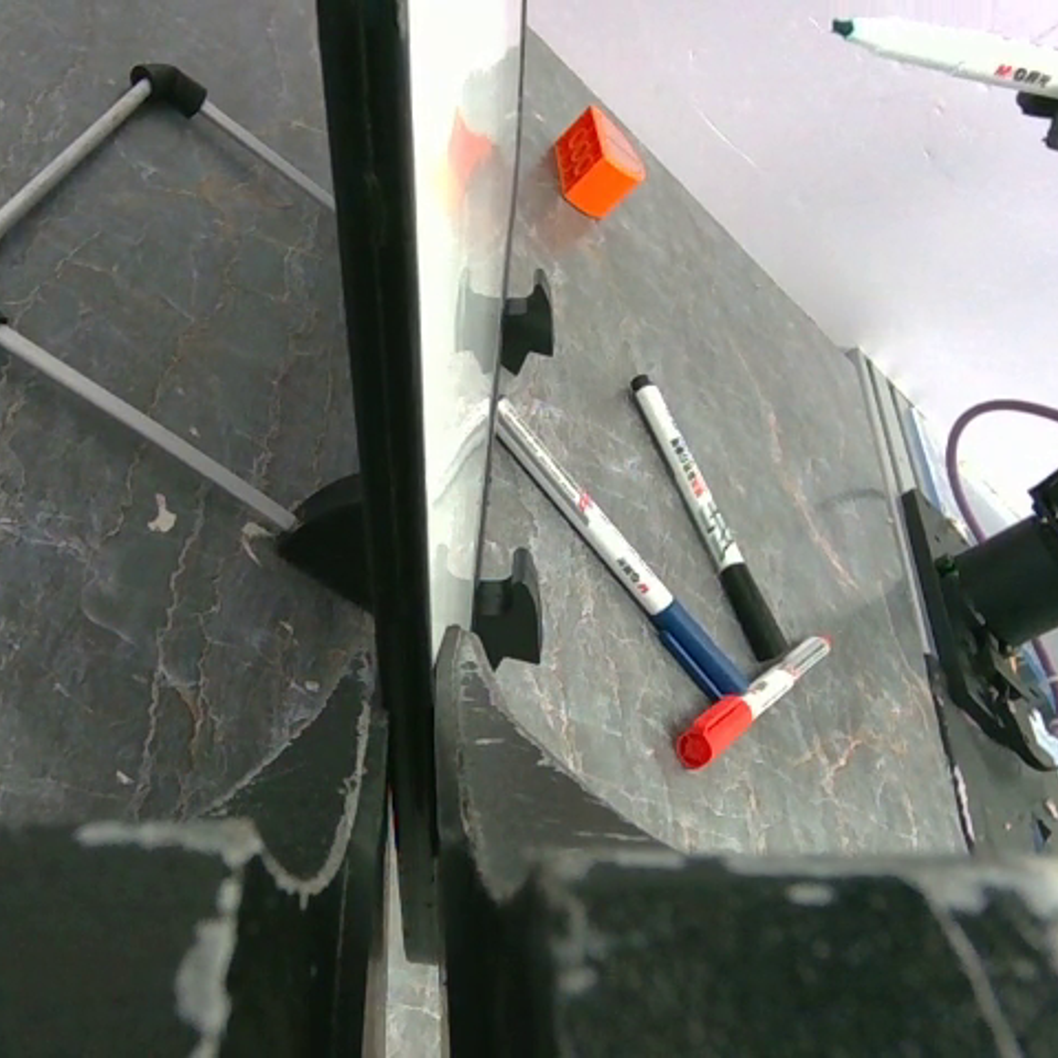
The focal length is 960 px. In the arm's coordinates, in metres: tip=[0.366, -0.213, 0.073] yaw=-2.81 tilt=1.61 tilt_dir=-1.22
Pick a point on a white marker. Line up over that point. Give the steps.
White marker: at (979, 56)
Where the gripper would land: (223, 810)
Error right in the picture ≈ 0.090 m
Error up in the picture ≈ 0.145 m
Picture right, in the arm's axes = (cos(yaw), sin(yaw)) = (cos(-2.81), sin(-2.81)) = (-0.946, -0.326)
Picture up, in the arm's axes = (-sin(yaw), cos(yaw)) = (0.326, -0.946)
Move = error right × picture right + error up × picture up = 0.090 × (-0.946, -0.326) + 0.145 × (0.326, -0.946) = (-0.038, -0.167) m
Target = tip + move = (0.366, -0.213) + (-0.038, -0.167) = (0.328, -0.380) m
Distance to move = √((-0.038)² + (-0.167)²) = 0.171 m
Lined up before moving (within 0.02 m)? 0.171 ≥ 0.02, so no
